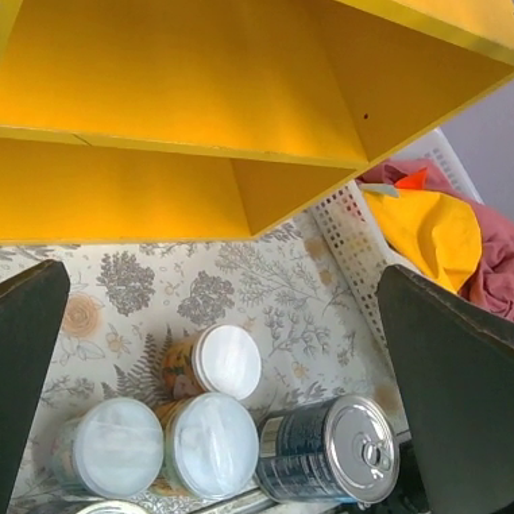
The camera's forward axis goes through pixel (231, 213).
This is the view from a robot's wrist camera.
### Could you estimate how far the plastic lid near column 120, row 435 is from the gripper's fingertips in each direction? Please give signed x, y, z in centimetres, where the axes are x right, y down, z forward.
(-7.5, 14.1, 22.6)

